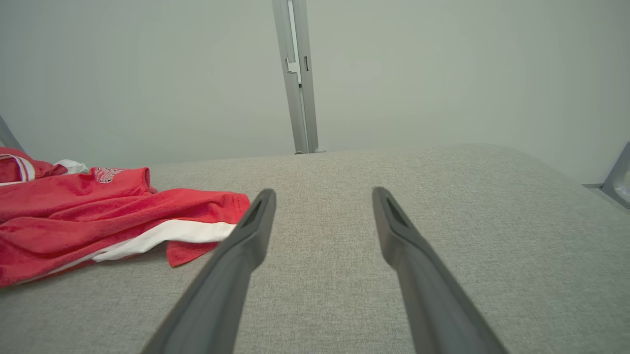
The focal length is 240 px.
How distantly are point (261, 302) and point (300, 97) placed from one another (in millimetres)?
582

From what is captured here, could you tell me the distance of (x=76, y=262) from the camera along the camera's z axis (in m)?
0.232

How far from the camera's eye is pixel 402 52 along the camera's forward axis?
60.7 centimetres

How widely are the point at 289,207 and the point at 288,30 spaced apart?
499 mm

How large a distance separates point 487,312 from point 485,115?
0.660m

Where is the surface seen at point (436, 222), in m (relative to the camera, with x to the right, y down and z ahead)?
(0.131, 0.050, 0.260)

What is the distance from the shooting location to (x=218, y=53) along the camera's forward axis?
0.624 metres

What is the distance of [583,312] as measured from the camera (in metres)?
0.171

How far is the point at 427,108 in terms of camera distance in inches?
26.48

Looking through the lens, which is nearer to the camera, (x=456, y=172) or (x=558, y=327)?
(x=558, y=327)

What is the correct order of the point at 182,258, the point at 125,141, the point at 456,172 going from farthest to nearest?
the point at 125,141 > the point at 456,172 > the point at 182,258

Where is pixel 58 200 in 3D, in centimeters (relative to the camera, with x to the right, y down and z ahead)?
(-31.8, 3.0, 28.8)

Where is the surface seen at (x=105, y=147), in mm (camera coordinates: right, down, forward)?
(-690, -93, 777)

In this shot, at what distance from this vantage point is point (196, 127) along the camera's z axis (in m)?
0.730

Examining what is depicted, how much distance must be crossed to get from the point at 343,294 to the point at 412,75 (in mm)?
608

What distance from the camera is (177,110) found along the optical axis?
706mm

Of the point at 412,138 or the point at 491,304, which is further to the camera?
the point at 412,138

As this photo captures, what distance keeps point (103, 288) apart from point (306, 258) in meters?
0.194

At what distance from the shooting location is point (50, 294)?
8.62 inches

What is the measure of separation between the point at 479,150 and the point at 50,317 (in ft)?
1.914

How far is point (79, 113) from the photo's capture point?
28.36 inches

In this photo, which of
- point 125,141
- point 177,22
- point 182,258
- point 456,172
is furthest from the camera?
point 125,141
